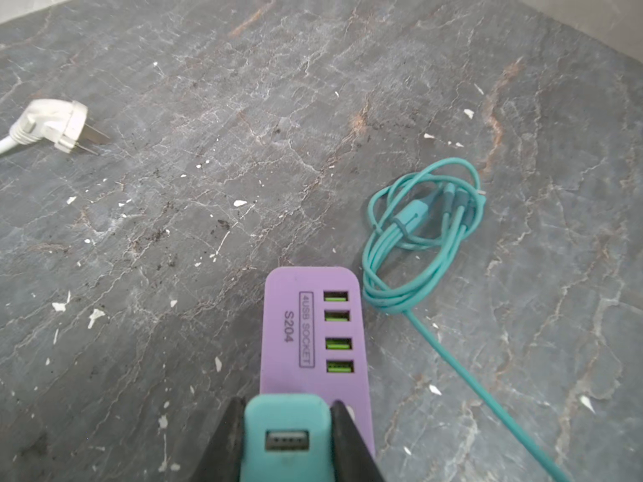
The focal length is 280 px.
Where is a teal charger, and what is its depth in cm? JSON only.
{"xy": [286, 462], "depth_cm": 7.7}
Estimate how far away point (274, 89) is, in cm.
25.5
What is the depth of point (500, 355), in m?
0.160
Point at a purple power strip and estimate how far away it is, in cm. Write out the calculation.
Position in the image: (295, 371)
Edges: (261, 367), (366, 358)
Apparent span = sqrt((366 - 261)**2 + (367 - 358)**2) = 105 px
Actual span ~ 4.7 cm
Depth = focal length * actual span / apparent span = 280 * 4.7 / 105 = 12.5 cm
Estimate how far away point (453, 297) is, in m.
0.174
